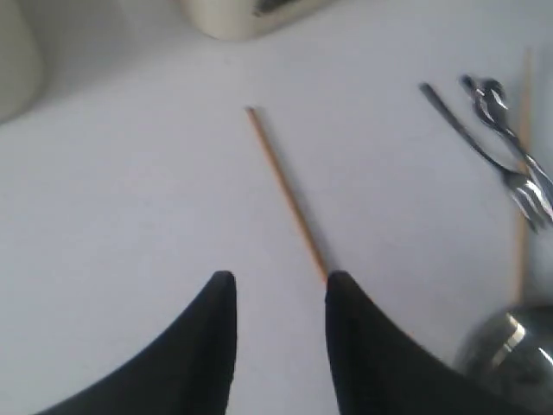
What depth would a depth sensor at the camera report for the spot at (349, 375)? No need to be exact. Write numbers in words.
Nine centimetres.

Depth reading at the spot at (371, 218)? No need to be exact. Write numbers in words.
Thirty-three centimetres.

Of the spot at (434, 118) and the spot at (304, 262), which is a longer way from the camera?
The spot at (434, 118).

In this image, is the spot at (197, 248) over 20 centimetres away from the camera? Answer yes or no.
Yes.

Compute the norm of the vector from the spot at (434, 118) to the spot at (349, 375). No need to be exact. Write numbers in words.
Thirty-two centimetres.

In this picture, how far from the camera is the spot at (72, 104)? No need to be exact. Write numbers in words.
Thirty-seven centimetres.

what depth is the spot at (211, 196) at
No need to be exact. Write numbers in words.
Thirty-three centimetres.

